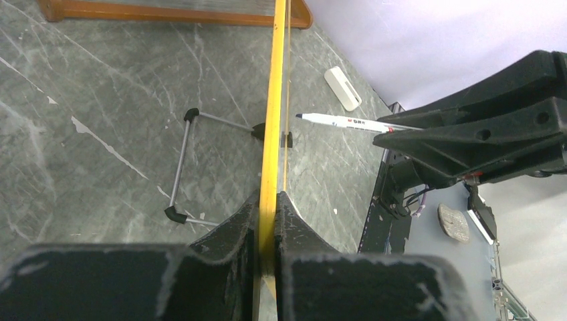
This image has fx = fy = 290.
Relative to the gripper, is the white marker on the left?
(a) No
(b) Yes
(a)
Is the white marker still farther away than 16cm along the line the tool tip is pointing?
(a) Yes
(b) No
(b)
